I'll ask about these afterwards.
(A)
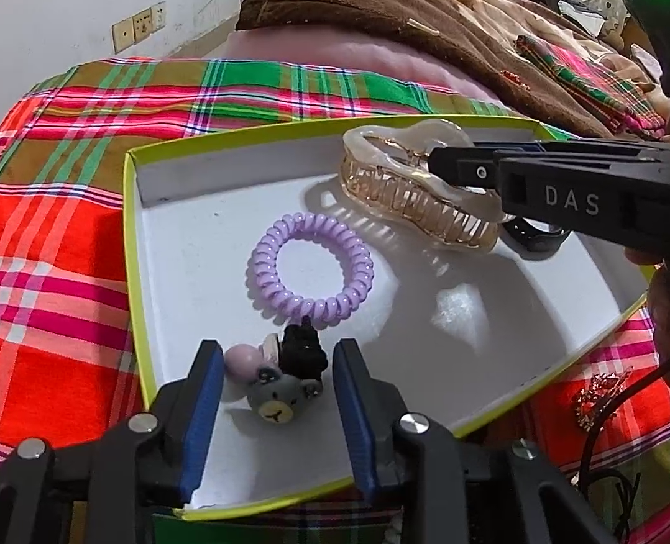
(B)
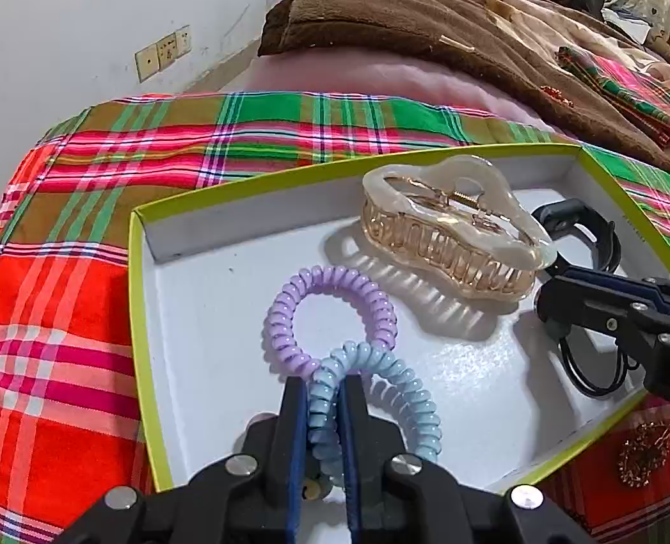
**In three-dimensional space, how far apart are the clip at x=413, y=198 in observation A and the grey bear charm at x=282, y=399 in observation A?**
It's about 10.8 cm.

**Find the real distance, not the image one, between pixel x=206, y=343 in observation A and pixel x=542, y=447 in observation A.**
About 14.8 cm.

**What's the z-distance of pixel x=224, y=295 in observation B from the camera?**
Around 16.7 cm.

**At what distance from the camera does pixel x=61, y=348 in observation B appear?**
Somewhere near 13.7 cm.

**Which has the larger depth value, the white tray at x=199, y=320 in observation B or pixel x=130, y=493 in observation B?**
The white tray at x=199, y=320 in observation B lies farther out.

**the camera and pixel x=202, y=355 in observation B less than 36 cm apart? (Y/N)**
Y

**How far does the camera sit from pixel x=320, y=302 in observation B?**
Around 16.7 cm.

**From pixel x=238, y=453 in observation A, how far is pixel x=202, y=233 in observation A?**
9.9 cm or so.

